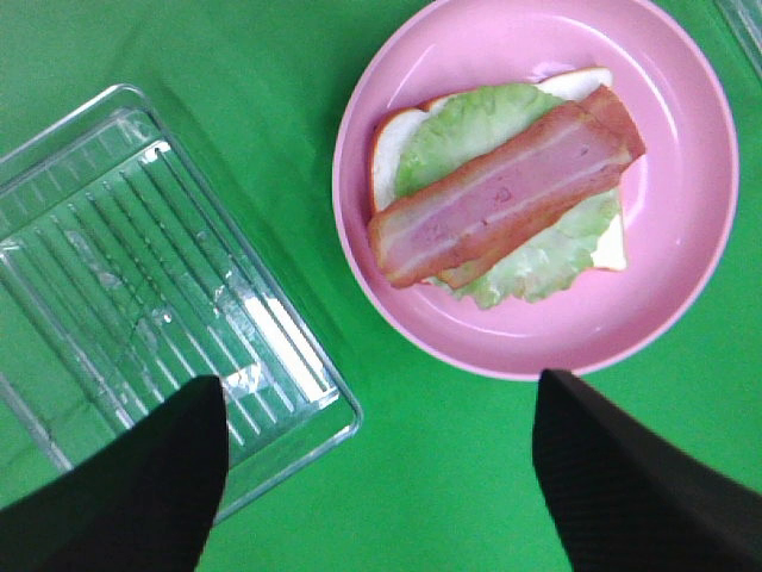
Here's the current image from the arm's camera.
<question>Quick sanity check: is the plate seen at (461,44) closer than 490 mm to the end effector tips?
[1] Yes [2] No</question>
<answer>1</answer>
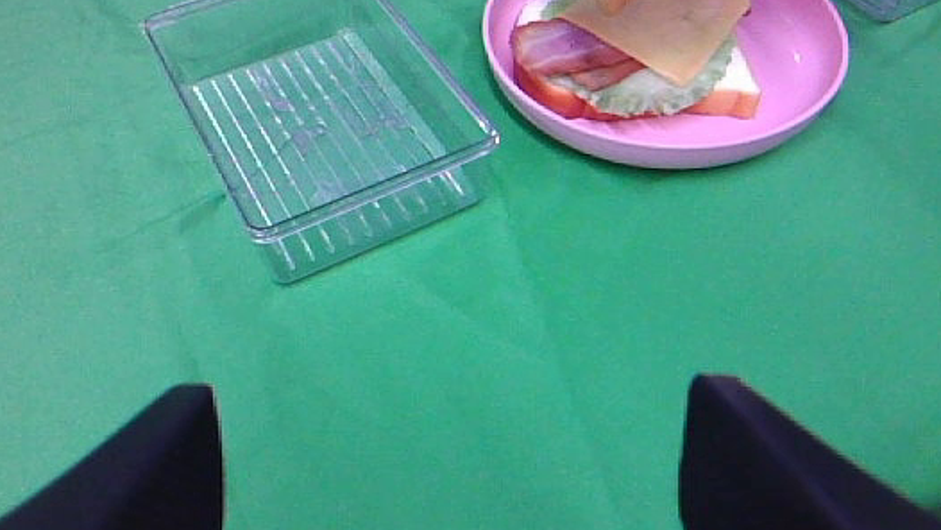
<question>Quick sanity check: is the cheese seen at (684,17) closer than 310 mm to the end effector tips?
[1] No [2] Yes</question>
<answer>1</answer>
